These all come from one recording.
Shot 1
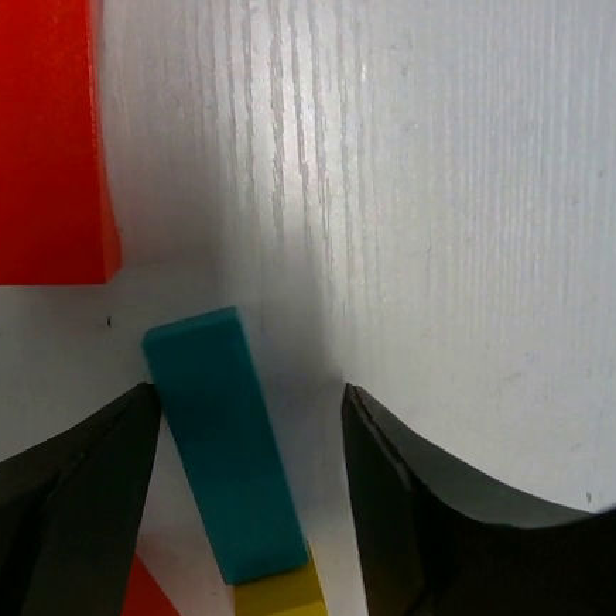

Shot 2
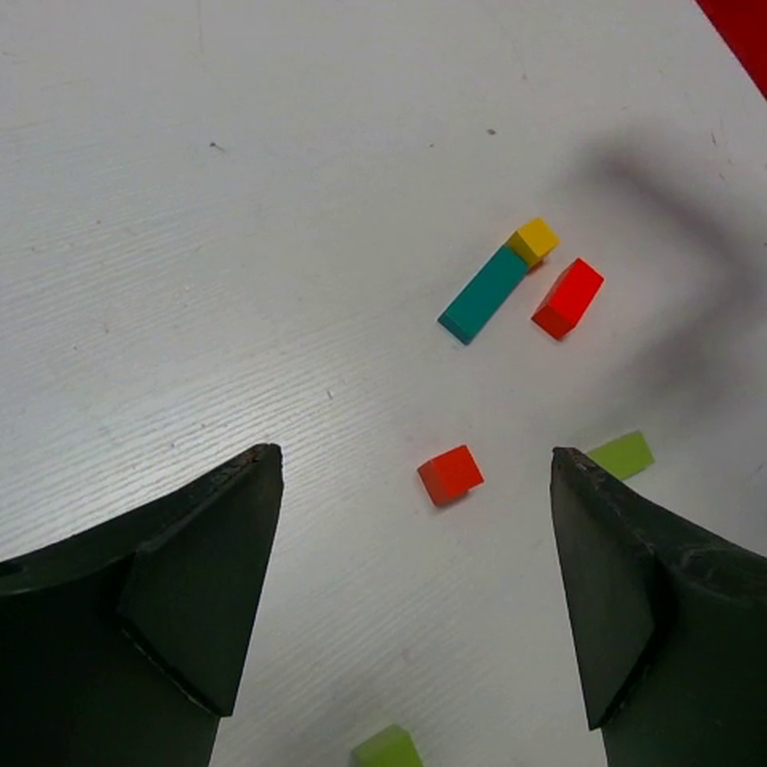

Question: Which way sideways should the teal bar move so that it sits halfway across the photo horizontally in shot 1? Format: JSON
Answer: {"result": "right"}

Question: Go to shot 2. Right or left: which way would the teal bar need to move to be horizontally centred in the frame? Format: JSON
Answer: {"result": "left"}

